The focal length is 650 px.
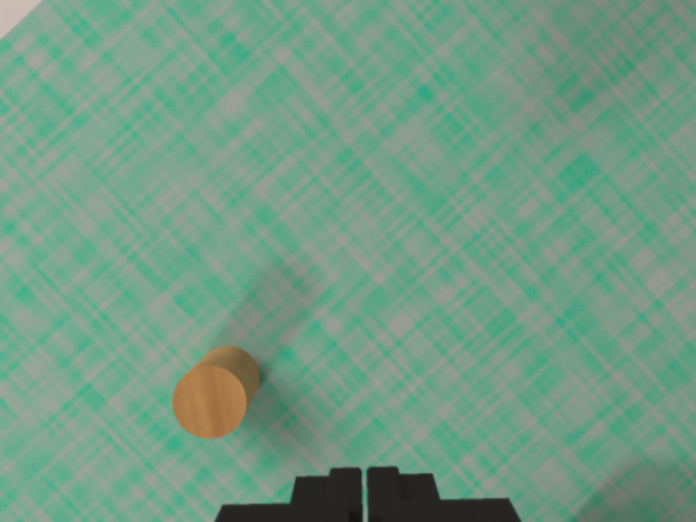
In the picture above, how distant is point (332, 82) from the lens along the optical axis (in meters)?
0.24

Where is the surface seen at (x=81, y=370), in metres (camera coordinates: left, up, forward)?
(0.100, -0.041, 0.244)

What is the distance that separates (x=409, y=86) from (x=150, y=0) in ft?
0.33

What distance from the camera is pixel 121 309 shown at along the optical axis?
0.797 feet

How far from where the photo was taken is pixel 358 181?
242mm

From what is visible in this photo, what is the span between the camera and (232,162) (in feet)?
0.79

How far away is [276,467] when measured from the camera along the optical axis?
247 mm

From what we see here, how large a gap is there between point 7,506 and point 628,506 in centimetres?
23.7

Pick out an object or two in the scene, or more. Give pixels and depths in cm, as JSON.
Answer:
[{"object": "cylinder", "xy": [216, 393], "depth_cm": 20.9}]

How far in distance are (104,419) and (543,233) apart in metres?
0.18

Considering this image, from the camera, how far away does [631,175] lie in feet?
0.80

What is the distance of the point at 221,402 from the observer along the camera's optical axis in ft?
0.69

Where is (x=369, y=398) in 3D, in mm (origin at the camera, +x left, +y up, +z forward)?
(-8, -52, 246)

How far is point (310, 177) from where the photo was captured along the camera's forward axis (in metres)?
0.24

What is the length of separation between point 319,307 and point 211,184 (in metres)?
0.06
